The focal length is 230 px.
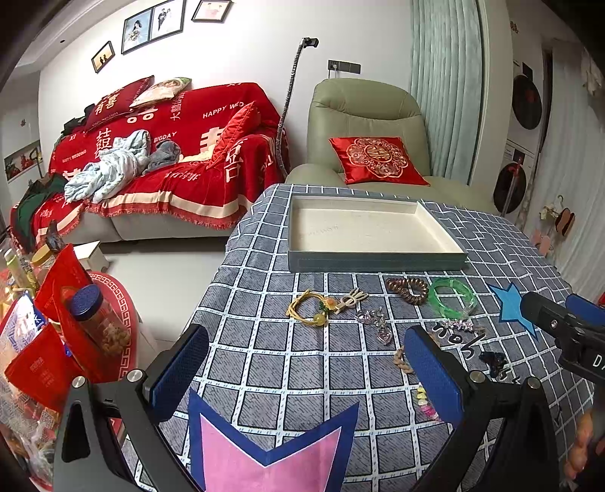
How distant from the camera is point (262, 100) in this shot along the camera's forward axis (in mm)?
1324

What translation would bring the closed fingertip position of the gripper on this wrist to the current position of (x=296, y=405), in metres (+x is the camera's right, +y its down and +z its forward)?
(-0.008, 0.094, 0.045)

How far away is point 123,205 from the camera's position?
0.94 metres

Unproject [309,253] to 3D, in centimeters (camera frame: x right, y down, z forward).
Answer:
(0.5, -0.7, 30.2)

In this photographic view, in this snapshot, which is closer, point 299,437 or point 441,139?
point 299,437

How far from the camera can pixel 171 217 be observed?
102.5 cm

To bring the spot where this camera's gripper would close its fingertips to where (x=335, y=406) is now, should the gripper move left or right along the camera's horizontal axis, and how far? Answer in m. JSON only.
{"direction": "right", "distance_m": 0.026}

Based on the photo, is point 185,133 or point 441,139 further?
point 185,133

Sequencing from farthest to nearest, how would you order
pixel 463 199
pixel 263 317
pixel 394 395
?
1. pixel 463 199
2. pixel 263 317
3. pixel 394 395

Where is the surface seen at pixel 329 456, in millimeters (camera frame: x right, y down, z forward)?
(19, 158, 136)

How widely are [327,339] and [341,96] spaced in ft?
4.55

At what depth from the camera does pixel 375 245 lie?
1.231 ft

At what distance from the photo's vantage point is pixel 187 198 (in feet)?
3.18

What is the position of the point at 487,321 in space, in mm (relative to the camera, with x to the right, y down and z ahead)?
(253, 86, 243)

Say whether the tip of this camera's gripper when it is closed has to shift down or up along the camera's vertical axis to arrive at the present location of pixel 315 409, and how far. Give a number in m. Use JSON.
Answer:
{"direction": "down", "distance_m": 0.096}

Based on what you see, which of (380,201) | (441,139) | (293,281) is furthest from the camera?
(441,139)

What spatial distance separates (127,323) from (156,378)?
1.823 feet

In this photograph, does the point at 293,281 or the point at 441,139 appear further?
the point at 441,139

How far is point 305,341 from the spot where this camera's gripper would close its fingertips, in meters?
0.12

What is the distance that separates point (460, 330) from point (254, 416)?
0.25 m

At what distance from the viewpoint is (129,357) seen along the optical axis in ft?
1.22

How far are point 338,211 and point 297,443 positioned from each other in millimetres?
421

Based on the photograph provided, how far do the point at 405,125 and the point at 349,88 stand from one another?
0.41 m

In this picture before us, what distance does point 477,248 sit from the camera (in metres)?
0.40

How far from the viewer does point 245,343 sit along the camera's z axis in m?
0.23

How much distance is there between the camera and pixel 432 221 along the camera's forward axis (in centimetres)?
42.2

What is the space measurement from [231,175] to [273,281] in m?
0.75
